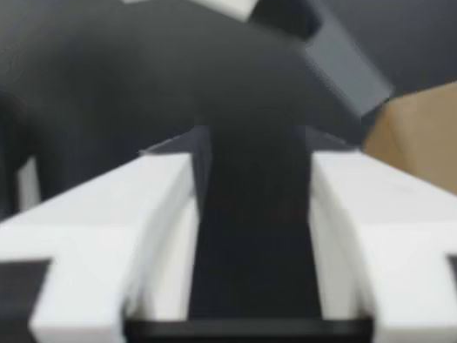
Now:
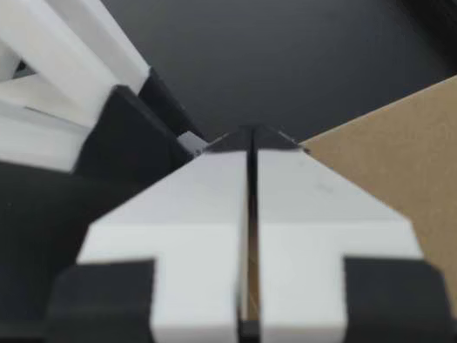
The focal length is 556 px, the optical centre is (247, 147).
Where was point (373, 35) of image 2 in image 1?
out of view
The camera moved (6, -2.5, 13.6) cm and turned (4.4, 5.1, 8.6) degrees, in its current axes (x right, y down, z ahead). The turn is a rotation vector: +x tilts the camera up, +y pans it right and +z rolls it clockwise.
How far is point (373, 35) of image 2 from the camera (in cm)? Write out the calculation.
Same point in image 1: out of view, so can't triangulate
Depth by eye ≈ 28.6 cm
